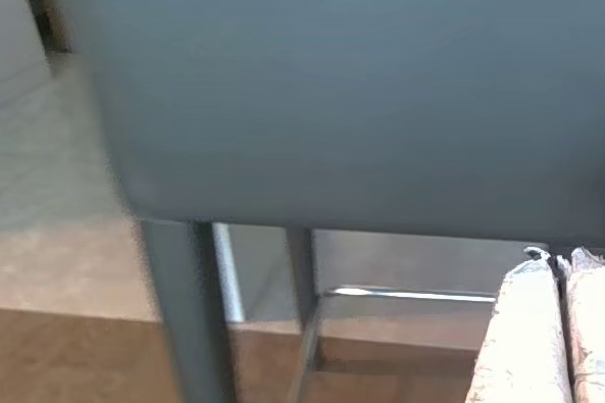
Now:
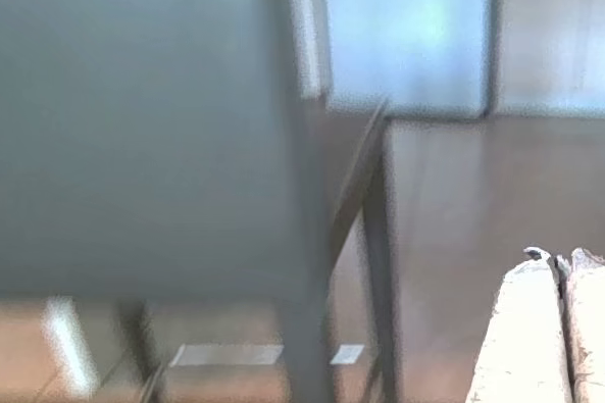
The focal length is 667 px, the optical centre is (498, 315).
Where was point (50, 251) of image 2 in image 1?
[367, 170]
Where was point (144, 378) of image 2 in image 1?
[310, 304]
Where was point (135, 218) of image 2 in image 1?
[464, 140]
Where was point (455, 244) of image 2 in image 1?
hidden
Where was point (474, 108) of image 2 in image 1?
hidden
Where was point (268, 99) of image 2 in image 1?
out of view
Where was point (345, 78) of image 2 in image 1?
hidden
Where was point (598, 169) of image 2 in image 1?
out of view
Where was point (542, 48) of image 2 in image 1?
out of view
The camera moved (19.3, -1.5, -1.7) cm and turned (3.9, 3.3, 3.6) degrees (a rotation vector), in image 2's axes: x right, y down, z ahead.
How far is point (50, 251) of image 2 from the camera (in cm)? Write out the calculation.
In image 1: (367, 170)
Lens distortion: small
Corrected for the turn = (367, 170) rotated by (-3.9, -3.3, -3.6) degrees = (321, 225)
Parallax in x = 321 - 50 = 271 px
Pixels from centre = 321 - 498 = -177 px
Depth = (focal length * move right - pixels from centre * move ahead) / parallax = (667 * 19.3 - (-177) * (-1.7)) / 271 = (12873.1 - 300.9) / 271 = 12572.2 / 271 = 46.4 cm
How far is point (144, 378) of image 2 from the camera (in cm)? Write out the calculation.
In image 1: (310, 304)
Lens distortion: small
Corrected for the turn = (310, 304) rotated by (-3.9, -3.3, -3.6) degrees = (269, 363)
Parallax in x = 269 - 144 = 125 px
Pixels from centre = 269 - 498 = -229 px
Depth = (focal length * move right - pixels from centre * move ahead) / parallax = (667 * 19.3 - (-229) * (-1.7)) / 125 = (12873.1 - 389.3) / 125 = 12483.8 / 125 = 99.9 cm
